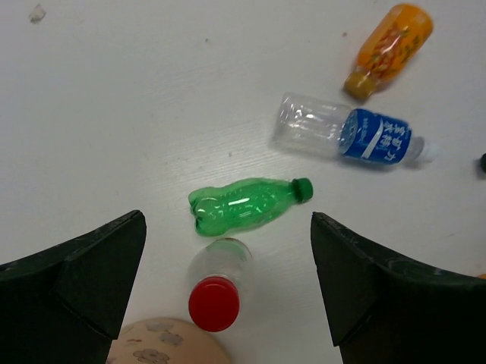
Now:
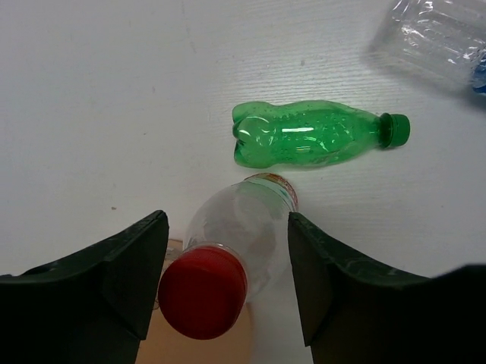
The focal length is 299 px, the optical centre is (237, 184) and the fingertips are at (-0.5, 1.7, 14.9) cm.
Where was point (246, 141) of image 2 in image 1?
[203, 217]
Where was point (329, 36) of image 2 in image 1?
[244, 134]
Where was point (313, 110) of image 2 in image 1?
[246, 186]
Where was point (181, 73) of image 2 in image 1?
[139, 176]
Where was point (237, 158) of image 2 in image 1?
[198, 231]
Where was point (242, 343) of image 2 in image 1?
out of view
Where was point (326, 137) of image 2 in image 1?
[259, 203]
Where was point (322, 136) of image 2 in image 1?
[256, 203]
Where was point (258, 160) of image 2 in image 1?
[215, 229]
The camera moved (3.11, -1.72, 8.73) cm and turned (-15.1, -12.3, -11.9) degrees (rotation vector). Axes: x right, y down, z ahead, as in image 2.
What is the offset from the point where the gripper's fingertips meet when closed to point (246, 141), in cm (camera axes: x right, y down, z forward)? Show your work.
Match in image 1: (203, 217)
Lens distortion: small
Without the rotation = (203, 217) rotated by (15.1, 12.3, 11.9) degrees = (270, 137)
Shift in x = 270 - 246 = 24 px
Pixels from centre = 270 - 237 = 33 px
Depth = (focal length * move right - pixels from centre * move ahead) / shift = (299 * 3.11 - 33 * 8.73) / 24 = (929.89 - 288.09) / 24 = 641.8 / 24 = 26.7 cm
Right of the camera = (x - centre x) * depth / focal length = (246 - 237) * 26.7 / 299 = 0.8 cm
Down from the camera = (y - centre y) * depth / focal length = (141 - 184) * 26.7 / 299 = -3.8 cm
Offset = (right, down, depth) - fingertips = (0.8, -3.8, 26.7) - (-0.5, 1.7, 14.9) = (1.3, -5.5, 11.8) cm
Between the fingers? no
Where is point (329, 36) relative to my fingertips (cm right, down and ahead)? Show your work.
Match in image 1: (244, 134)
Lens distortion: small, but the point shifts too little to triangulate reliably
Depth by eye: about 29.4 cm
Right of the camera: about 9.2 cm
Down from the camera: about -14.8 cm
Offset = (right, down, depth) - fingertips = (9.2, -14.8, 29.4) - (-0.5, 1.7, 14.9) = (9.7, -16.5, 14.5) cm
Between the fingers? no
